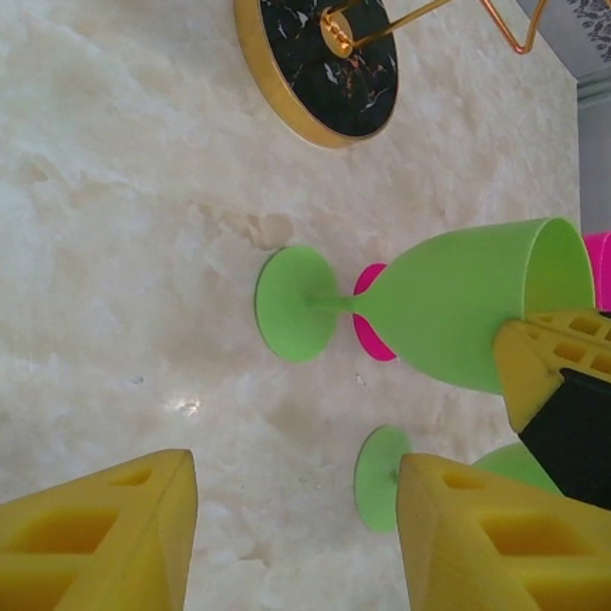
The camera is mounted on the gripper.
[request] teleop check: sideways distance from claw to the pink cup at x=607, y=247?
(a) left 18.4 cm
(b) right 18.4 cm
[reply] b
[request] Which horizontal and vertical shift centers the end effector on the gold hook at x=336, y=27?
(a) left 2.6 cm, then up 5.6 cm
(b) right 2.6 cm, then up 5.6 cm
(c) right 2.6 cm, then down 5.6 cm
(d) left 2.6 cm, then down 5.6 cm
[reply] b
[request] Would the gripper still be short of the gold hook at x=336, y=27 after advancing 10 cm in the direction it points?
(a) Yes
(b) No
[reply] a
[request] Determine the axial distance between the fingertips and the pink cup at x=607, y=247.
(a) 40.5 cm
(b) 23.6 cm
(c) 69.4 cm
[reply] b
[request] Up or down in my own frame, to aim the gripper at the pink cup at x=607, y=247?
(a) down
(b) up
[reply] a
